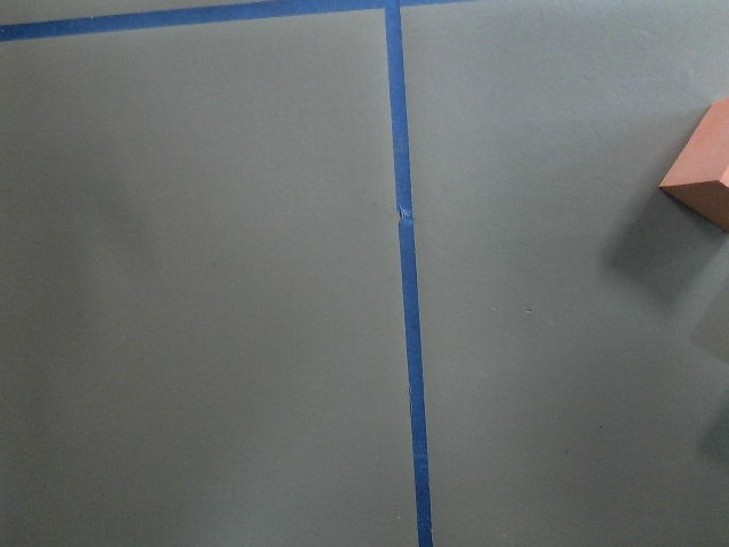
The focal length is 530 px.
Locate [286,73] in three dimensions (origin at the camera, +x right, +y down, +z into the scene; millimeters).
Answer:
(-49, -127, 331)

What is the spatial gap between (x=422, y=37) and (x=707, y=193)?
19.1cm

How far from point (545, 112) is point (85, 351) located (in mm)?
336

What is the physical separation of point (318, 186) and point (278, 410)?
0.151 meters

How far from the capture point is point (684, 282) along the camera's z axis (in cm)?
34.3

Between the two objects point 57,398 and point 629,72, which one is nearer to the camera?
point 629,72

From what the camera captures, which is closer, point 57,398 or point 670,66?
point 670,66

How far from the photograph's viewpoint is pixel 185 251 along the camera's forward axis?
0.344 meters

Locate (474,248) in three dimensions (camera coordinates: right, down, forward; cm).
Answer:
(7.1, -1.8, 34.2)

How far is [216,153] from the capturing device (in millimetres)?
337

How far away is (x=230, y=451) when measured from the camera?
14.15 inches

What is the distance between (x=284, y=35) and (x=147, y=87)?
0.092m

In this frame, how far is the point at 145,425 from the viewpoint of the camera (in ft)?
1.174

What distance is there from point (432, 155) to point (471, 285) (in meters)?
0.087

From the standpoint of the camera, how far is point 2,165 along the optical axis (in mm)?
339

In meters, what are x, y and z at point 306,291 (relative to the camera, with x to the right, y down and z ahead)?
(-0.038, 0.010, 0.347)

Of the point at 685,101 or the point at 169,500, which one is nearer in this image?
the point at 685,101

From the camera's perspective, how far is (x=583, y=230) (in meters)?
0.340

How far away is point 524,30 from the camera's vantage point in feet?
1.071

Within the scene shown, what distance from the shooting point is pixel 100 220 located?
1.124 ft

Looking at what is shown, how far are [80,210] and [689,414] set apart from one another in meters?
0.423
